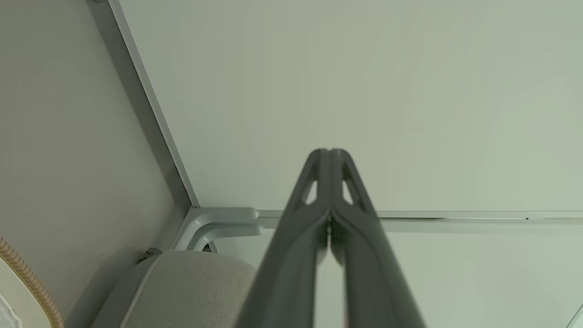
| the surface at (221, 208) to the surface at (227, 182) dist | 4.1 inches. |
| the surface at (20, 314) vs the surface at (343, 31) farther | The surface at (343, 31). |
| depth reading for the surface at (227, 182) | 35.9 inches. |
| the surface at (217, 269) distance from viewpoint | 27.8 inches. |
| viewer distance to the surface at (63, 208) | 25.3 inches. |
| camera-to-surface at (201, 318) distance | 24.5 inches. |
